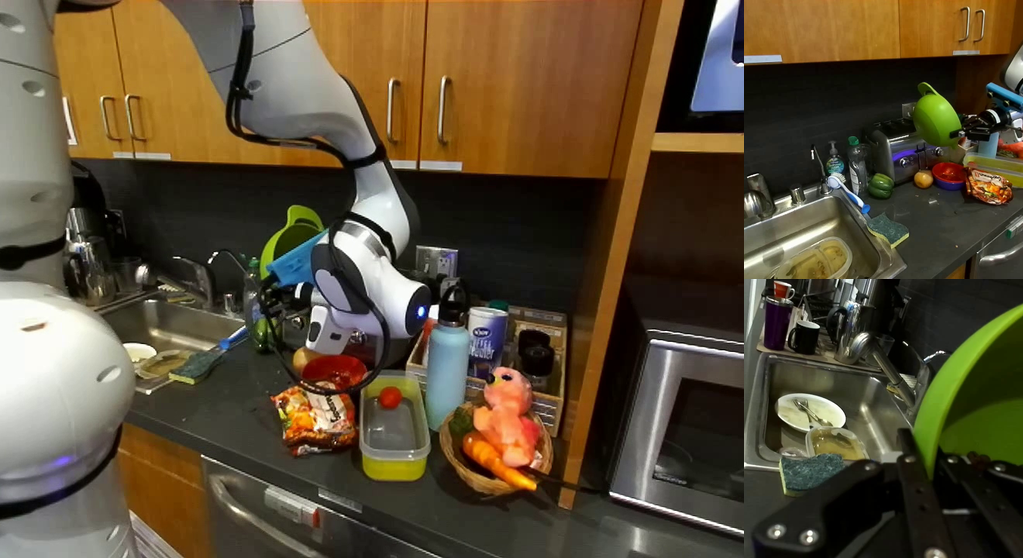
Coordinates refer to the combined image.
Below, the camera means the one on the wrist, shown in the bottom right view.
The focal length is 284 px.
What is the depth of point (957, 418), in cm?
20.2
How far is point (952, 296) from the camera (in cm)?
95.9
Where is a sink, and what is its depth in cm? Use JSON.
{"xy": [870, 420], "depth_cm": 98.1}
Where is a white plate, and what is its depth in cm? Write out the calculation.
Location: (830, 408)
Edges: (777, 412), (843, 412)
Size in pixels = 843 - 777 = 66 px
Real size ≈ 21.3 cm
Depth = focal length * real size / size in pixels = 284 * 21.3 / 66 = 91.7 cm
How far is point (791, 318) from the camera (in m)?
1.005
